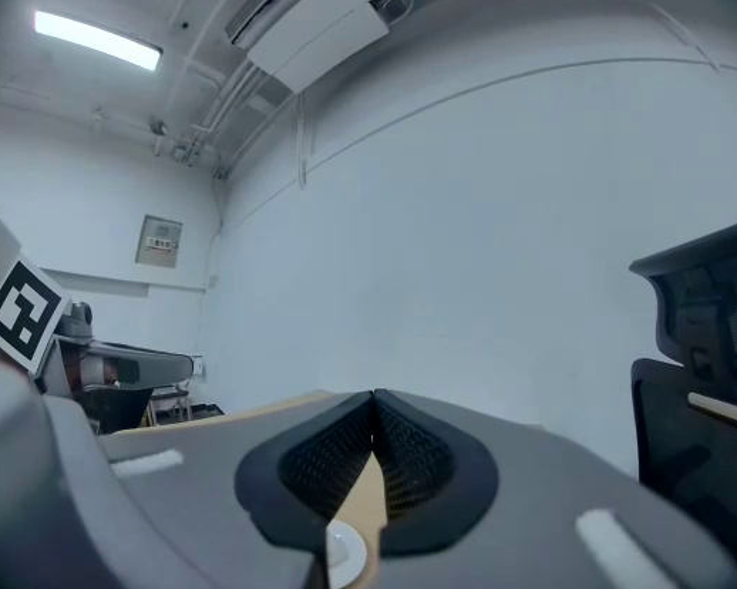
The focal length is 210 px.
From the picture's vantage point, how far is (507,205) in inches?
25.34

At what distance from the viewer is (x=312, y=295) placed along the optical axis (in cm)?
117.2

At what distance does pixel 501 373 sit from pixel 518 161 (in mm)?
768

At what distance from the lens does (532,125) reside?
575mm

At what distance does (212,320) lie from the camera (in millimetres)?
2173

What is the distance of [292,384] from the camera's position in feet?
4.00

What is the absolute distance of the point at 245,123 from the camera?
1.67 metres

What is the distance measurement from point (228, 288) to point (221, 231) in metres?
0.91

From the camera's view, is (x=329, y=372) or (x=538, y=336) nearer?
(x=538, y=336)

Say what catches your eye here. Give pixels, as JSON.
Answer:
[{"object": "plate", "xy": [342, 552]}]

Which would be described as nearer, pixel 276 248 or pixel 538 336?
pixel 538 336

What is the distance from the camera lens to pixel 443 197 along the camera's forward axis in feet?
2.58

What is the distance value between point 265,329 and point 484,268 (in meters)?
1.40

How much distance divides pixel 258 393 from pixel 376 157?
1.76 meters

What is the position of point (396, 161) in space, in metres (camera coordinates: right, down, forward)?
(0.129, -0.641, 0.930)

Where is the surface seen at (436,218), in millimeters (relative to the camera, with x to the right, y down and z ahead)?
(266, -302, 799)

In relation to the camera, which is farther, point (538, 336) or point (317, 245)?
point (317, 245)

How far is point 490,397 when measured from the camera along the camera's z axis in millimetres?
626
